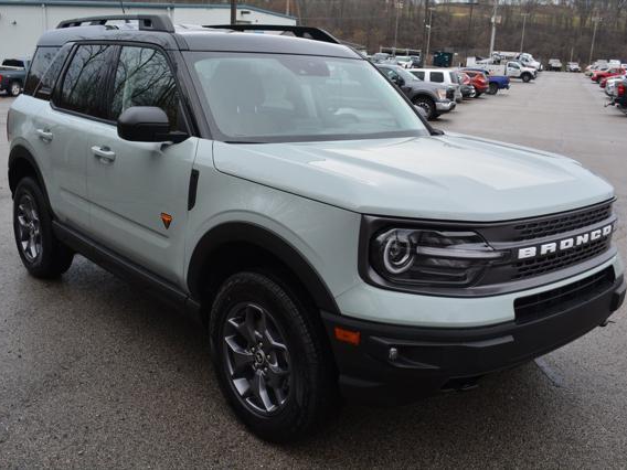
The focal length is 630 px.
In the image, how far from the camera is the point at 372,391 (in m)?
2.45

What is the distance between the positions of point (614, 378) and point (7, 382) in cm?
349

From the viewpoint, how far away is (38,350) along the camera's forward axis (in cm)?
390

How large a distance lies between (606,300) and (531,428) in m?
0.76

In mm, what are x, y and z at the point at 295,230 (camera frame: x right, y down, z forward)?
(-75, -20, 2581)

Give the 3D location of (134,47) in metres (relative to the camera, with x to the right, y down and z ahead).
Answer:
(-1.10, -1.14, 3.84)

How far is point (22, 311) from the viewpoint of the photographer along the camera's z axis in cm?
449

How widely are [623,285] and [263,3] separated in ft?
228

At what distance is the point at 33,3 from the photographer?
46507mm

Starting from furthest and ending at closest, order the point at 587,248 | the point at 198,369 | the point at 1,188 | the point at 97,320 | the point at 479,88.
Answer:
the point at 479,88
the point at 1,188
the point at 97,320
the point at 198,369
the point at 587,248

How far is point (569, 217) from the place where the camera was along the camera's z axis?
8.89 feet

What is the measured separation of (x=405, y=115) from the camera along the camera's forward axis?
4.13 meters

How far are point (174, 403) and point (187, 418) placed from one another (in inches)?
6.9

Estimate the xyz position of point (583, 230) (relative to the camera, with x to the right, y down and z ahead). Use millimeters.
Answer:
(1193, -22, 2794)

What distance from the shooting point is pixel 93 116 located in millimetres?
4105

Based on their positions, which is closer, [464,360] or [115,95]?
[464,360]

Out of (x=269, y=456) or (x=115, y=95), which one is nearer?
(x=269, y=456)

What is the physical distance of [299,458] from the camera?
2873 mm

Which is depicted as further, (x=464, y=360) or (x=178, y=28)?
(x=178, y=28)

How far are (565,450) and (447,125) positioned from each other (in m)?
18.4

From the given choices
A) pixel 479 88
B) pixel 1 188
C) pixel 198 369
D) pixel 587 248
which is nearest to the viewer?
pixel 587 248

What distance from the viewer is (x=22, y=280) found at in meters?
5.13

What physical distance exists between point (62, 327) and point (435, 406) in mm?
2537
